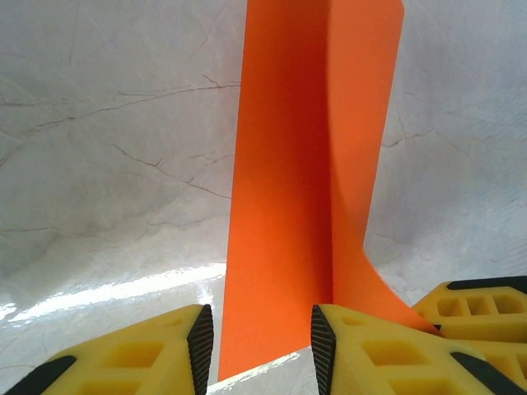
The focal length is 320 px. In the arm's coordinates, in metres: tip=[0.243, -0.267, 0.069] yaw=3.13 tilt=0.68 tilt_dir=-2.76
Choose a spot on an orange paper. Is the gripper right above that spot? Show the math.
Orange paper: pixel (319, 58)
Where the gripper would land: (184, 262)
Offset right in the picture ≈ 0.070 m
Offset up in the picture ≈ 0.087 m
Picture right, in the arm's axes = (cos(yaw), sin(yaw)) = (cos(3.13), sin(3.13)) = (-1.000, 0.012)
Picture up, in the arm's axes = (-sin(yaw), cos(yaw)) = (-0.012, -1.000)
Move = offset right * picture right + offset up * picture up = 0.070 * (-1.000, 0.012) + 0.087 * (-0.012, -1.000) = (-0.071, -0.086) m
Target = tip + move = (0.243, -0.267) + (-0.071, -0.086) = (0.172, -0.353) m
Length of the move = sqrt((-0.071)^2 + (-0.086)^2) = 0.112 m
Lined up (within 0.02 m)? 0.112 >= 0.02, so no
